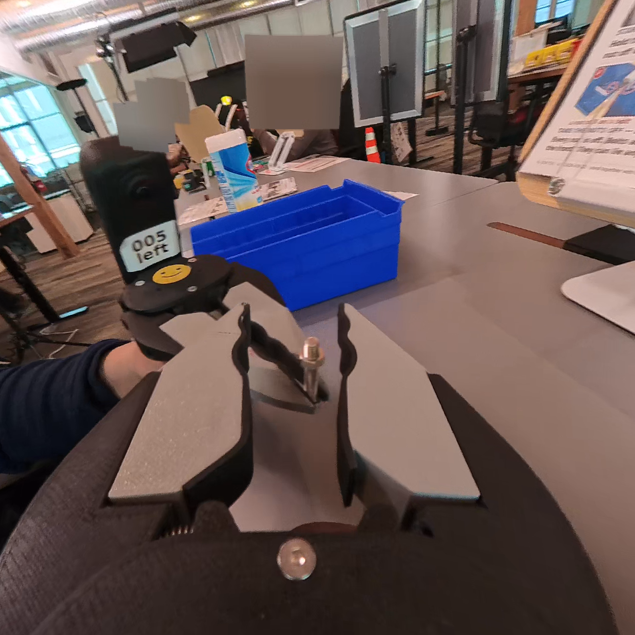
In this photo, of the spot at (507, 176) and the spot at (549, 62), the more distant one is the spot at (507, 176).
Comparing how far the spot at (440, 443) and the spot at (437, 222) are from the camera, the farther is the spot at (437, 222).
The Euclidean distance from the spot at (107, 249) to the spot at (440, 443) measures 5.21 m.
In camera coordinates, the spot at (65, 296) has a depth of 3.10 m.
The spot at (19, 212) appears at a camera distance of 2.03 m.
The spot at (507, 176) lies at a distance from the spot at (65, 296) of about 4.21 m.
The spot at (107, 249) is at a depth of 4.29 m.
